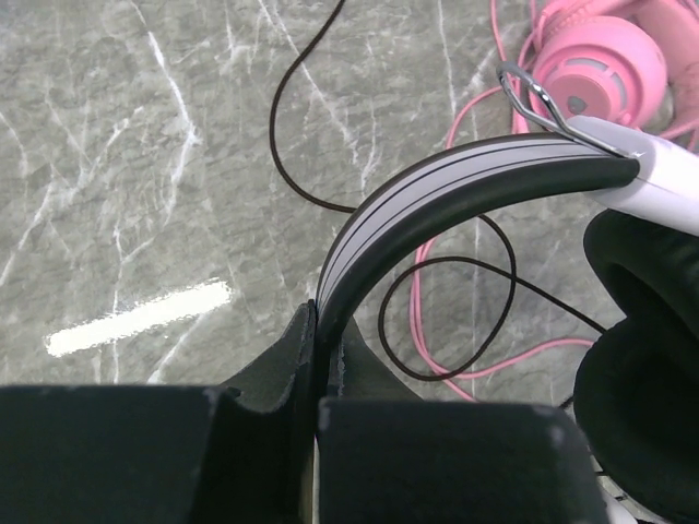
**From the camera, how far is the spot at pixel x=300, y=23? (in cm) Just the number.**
37.8

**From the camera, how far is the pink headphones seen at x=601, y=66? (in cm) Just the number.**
32.9

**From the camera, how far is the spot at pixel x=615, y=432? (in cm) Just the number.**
16.8

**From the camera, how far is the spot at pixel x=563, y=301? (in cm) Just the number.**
39.2

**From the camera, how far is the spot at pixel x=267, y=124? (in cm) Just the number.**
36.0

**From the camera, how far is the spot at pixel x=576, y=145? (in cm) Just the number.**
10.4

